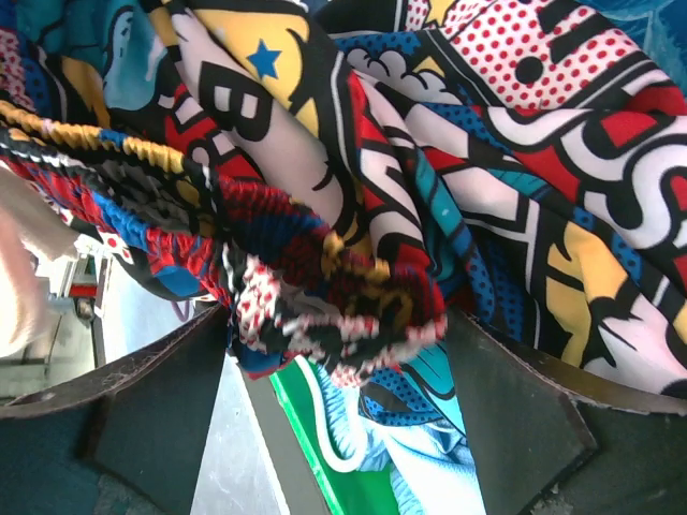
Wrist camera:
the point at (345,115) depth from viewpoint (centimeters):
13
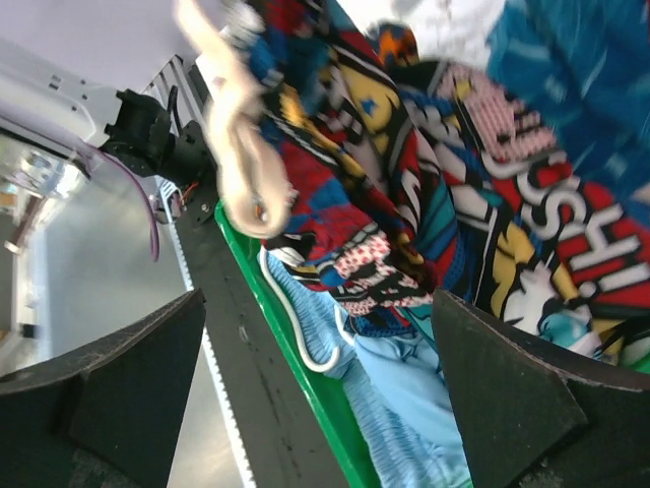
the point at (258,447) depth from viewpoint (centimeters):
40
